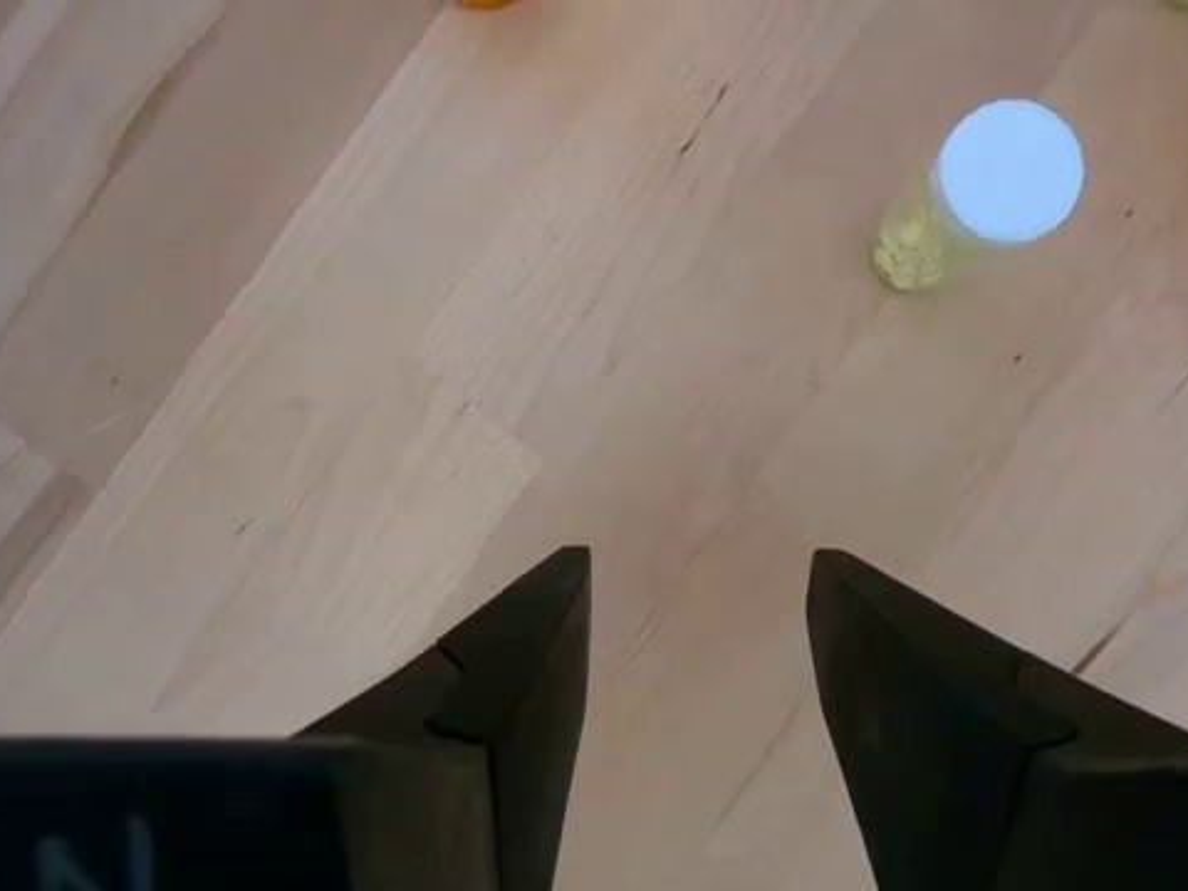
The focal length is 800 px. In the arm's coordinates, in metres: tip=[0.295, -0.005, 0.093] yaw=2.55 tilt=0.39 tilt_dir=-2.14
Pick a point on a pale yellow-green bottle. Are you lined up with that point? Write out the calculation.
Pale yellow-green bottle: pixel (993, 179)
Spot straight below the gripper: (671, 541)
Offset right in the image ≈ 0.057 m
Offset up in the image ≈ 0.071 m
Image right, in the arm's axes = (cos(yaw), sin(yaw)) = (cos(2.55), sin(2.55)) = (-0.830, 0.558)
Image up, in the arm's axes = (-sin(yaw), cos(yaw)) = (-0.558, -0.830)
Move = offset right × image right + offset up × image up = 0.057 × (-0.830, 0.558) + 0.071 × (-0.558, -0.830) = (-0.087, -0.027) m
New position = tip + move = (0.295, -0.005) + (-0.087, -0.027) = (0.208, -0.032) m
Length of the move = √((-0.087)² + (-0.027)²) = 0.091 m
Lined up (within 0.02 m)? 0.091 ≥ 0.02, so no
